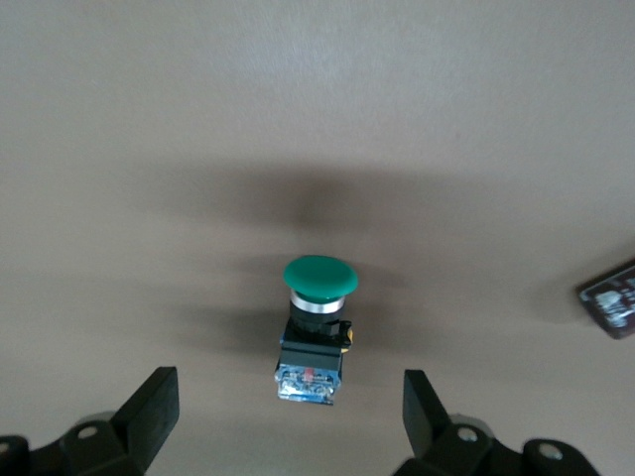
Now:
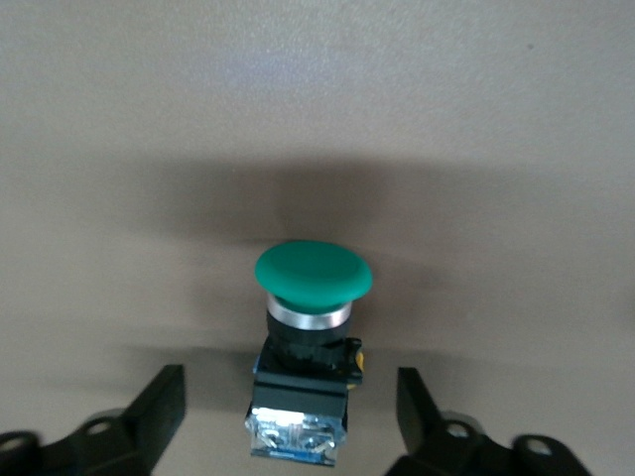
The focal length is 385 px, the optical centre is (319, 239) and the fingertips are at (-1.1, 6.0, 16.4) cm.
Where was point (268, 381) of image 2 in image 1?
[289, 347]
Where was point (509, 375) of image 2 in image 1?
[458, 339]
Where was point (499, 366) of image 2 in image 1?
[450, 334]
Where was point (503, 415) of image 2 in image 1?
[450, 367]
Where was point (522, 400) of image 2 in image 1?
[464, 356]
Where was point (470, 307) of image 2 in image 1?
[430, 295]
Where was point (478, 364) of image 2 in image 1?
[431, 332]
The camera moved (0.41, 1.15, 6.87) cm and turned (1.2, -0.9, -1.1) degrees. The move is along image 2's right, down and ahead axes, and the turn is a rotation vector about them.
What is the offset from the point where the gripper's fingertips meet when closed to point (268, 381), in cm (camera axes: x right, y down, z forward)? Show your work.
In image 1: (289, 347)
Lens distortion: small
Corrected for the turn = (289, 347) rotated by (-1.2, 0.9, 1.1) degrees = (293, 355)
Shift in y = 355 − 381 = -26 px
Pixels from centre = 355 − 239 = 116 px
Depth = (focal length × move down − pixels from centre × move ahead) / shift = (385 × 1.15 − 116 × 6.87) / (-26) = (442.75 − 796.92) / (-26) = -354.17 / (-26) = 13.6 cm
Right of the camera = (x − centre x) × depth / focal length = (268 − 319) × 13.6 / 385 = -1.8 cm
Down from the camera = (y − centre y) × depth / focal length = (381 − 239) × 13.6 / 385 = 5.0 cm
Offset = (right, down, depth) − fingertips = (-1.8, 5.0, 13.6) − (-1.1, 6.0, 16.4) = (-0.7, -1.0, -2.8) cm
Between the fingers? maybe
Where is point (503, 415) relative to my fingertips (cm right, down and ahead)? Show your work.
In image 1: (450, 367)
Lens distortion: small
Corrected for the turn = (450, 367) rotated by (-1.2, 0.9, 1.1) degrees = (455, 379)
Shift in x = 455 − 503 = -48 px
Pixels from centre = 455 − 319 = 136 px
Depth = (focal length × move right − pixels from centre × move ahead) / shift = (385 × 0.41 − 136 × 6.87) / (-48) = (157.85 − 934.32) / (-48) = -776.47 / (-48) = 16.2 cm
Right of the camera = (x − centre x) × depth / focal length = (503 − 319) × 16.2 / 385 = 7.7 cm
Down from the camera = (y − centre y) × depth / focal length = (415 − 239) × 16.2 / 385 = 7.4 cm
Offset = (right, down, depth) − fingertips = (7.7, 7.4, 16.2) − (-1.1, 6.0, 16.4) = (8.8, 1.4, -0.2) cm
Between the fingers? no
